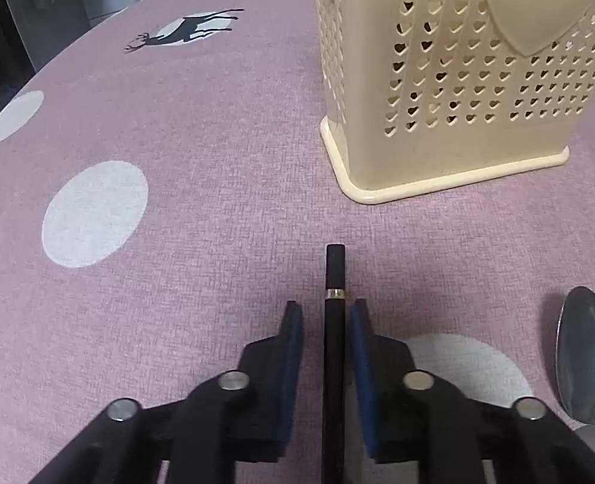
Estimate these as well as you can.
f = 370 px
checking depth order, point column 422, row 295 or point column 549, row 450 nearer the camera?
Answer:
Point column 549, row 450
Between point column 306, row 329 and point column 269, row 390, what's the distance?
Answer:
5.2 cm
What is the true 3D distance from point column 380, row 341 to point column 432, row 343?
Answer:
3.7 cm
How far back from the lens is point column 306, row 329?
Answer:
13.1 cm
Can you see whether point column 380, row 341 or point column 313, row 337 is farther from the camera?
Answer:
Point column 313, row 337
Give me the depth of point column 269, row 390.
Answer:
8.0 cm
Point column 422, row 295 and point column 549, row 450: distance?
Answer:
8.5 cm
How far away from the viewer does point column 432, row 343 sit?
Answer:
12.3 cm
